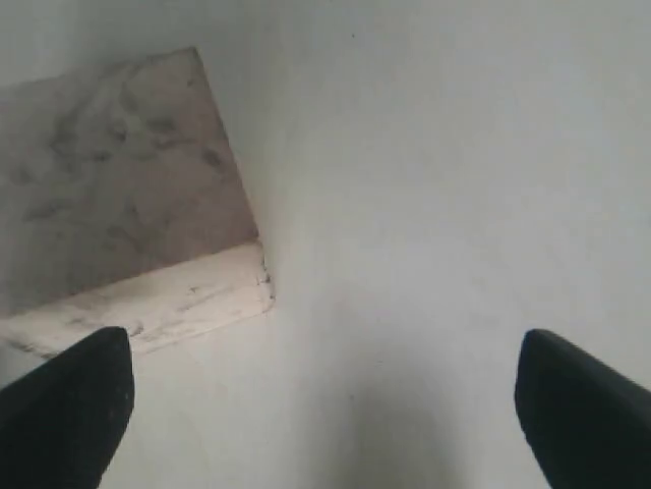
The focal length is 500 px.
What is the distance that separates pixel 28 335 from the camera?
0.142 metres

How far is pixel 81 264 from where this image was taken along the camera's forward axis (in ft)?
0.449

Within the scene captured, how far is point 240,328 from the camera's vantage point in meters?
0.211

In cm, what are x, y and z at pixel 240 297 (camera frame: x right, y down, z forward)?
(-3.1, 2.6, 18.3)

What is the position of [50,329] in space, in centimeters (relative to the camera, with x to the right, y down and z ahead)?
(-7.8, 2.9, 14.4)

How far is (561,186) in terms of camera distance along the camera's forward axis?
24.3cm

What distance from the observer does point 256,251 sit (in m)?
0.149

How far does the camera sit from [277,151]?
0.247 meters

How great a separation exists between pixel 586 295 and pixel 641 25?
0.172 metres

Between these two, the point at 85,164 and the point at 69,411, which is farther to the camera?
the point at 85,164

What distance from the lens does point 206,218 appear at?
0.144 m

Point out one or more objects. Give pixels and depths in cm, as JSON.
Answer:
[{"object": "largest cube", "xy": [112, 195], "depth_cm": 14.5}]

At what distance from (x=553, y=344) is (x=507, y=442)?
0.108 m

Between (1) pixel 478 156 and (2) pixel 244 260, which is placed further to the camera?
(1) pixel 478 156

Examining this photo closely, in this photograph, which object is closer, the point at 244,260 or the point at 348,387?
the point at 244,260

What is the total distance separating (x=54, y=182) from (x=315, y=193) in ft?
0.387

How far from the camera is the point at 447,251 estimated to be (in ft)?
0.746
